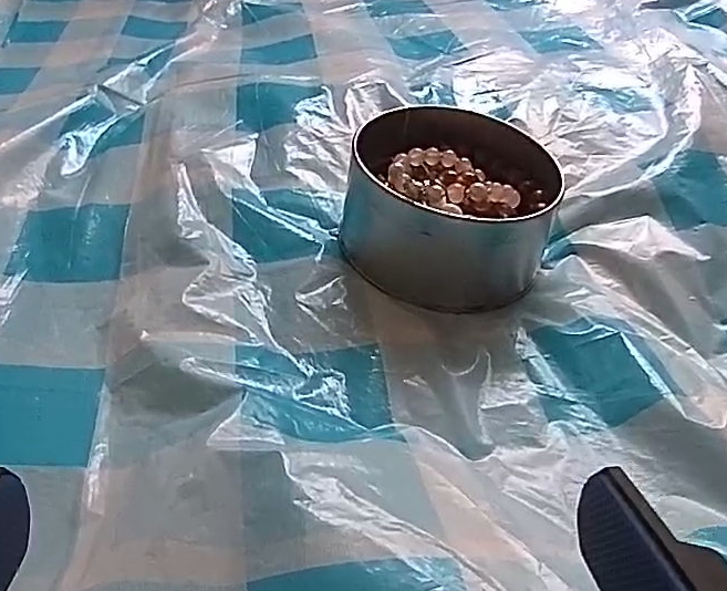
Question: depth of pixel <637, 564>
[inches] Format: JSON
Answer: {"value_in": 3.7}

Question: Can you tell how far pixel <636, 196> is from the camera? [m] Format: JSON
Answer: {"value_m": 0.339}

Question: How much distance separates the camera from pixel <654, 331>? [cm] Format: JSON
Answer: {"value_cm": 27.3}

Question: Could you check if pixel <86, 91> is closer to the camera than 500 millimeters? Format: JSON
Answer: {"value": true}

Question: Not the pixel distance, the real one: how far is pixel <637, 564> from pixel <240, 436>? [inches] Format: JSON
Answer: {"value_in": 5.3}

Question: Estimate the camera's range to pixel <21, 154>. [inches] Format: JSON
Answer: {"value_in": 13.4}

